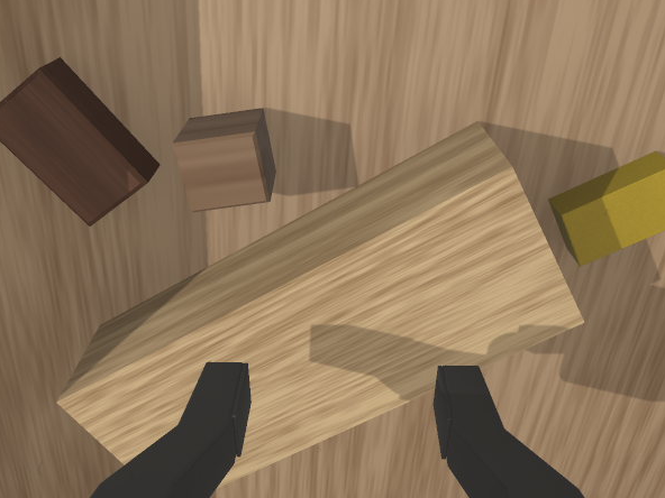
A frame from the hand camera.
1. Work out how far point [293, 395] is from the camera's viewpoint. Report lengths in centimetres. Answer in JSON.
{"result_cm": 18.1}
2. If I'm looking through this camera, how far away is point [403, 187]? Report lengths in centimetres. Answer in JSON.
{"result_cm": 17.2}
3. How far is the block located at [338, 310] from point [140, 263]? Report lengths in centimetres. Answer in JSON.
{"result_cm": 7.5}
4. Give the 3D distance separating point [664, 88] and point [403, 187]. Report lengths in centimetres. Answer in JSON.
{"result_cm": 8.4}
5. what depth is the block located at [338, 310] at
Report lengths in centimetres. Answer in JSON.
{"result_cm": 16.7}
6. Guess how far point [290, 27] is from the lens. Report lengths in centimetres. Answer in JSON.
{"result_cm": 17.0}
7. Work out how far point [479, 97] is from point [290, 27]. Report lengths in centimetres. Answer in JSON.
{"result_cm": 5.8}
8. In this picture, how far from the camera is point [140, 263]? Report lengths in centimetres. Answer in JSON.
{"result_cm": 20.4}
